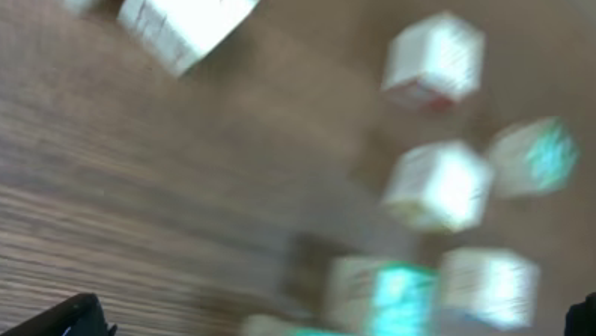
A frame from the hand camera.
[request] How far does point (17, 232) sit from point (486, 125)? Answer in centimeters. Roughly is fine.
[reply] 23 cm.
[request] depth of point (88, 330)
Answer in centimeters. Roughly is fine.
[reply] 9 cm.
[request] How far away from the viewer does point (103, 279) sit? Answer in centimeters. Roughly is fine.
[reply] 17 cm.
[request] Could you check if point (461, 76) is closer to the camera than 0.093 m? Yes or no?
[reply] No.
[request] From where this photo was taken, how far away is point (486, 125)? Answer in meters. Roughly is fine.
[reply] 0.27 m.
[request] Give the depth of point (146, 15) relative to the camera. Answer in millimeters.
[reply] 164 mm.
